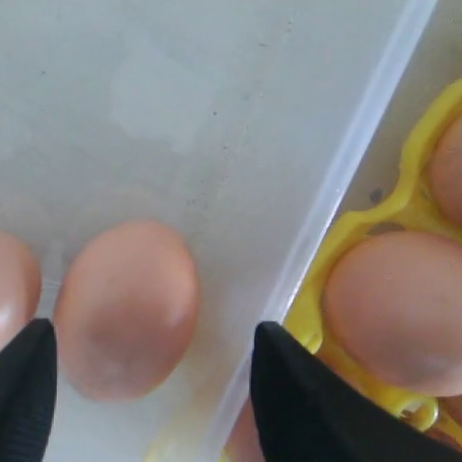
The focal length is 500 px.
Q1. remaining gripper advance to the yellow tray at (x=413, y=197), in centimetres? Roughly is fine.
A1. Around 3 cm to go.

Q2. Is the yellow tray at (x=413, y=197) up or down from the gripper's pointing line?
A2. Shift up.

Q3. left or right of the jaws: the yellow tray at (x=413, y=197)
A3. Right for the yellow tray at (x=413, y=197).

